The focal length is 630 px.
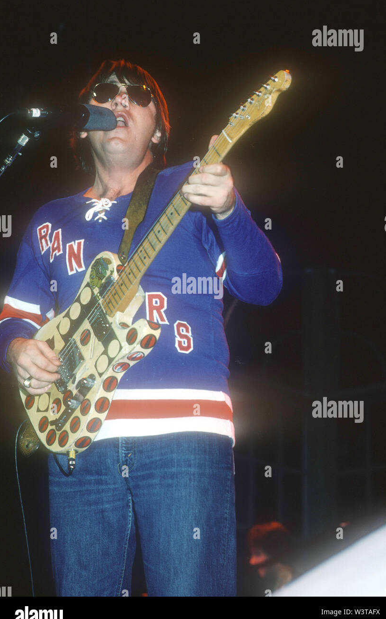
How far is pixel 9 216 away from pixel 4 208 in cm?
3

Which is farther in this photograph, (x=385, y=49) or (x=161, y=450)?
(x=385, y=49)

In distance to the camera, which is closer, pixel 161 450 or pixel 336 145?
pixel 161 450

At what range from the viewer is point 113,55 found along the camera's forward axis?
80.1 inches

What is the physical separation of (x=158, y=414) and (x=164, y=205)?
566 millimetres

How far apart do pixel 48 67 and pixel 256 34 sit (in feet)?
2.24

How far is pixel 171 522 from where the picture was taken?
156 cm

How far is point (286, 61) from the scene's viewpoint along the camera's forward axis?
6.60 ft

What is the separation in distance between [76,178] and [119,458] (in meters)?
0.89

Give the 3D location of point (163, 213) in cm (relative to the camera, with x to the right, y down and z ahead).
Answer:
(-8, -25, 166)

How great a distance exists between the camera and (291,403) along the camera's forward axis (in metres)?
1.89

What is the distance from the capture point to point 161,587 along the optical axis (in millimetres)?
1575

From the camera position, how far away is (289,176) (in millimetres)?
1955

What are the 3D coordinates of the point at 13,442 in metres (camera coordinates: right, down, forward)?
(-0.54, 0.40, 1.92)

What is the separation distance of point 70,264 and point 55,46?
798 mm

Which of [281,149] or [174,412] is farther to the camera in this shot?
[281,149]

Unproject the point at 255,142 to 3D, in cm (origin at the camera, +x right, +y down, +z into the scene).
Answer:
(19, -51, 191)

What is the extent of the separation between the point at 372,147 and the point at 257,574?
1.32 metres

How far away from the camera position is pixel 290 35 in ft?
6.63

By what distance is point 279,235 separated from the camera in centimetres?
193

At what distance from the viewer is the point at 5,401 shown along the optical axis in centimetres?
196
